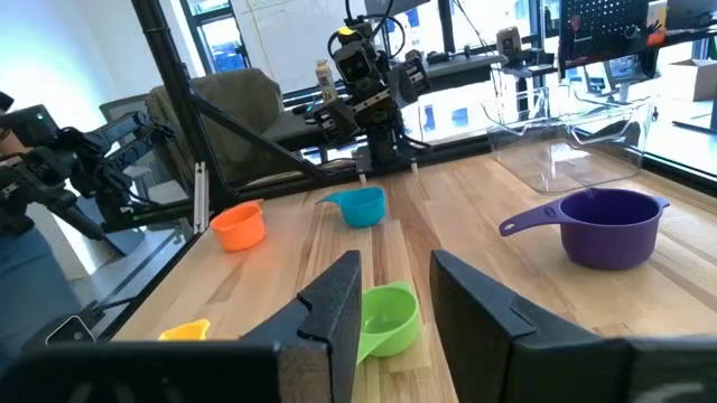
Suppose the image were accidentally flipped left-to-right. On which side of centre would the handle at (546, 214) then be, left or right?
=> left
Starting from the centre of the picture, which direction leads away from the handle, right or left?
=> left
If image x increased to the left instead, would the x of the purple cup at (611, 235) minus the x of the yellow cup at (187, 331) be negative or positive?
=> negative
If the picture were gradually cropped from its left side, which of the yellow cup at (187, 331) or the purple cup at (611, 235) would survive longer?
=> the purple cup
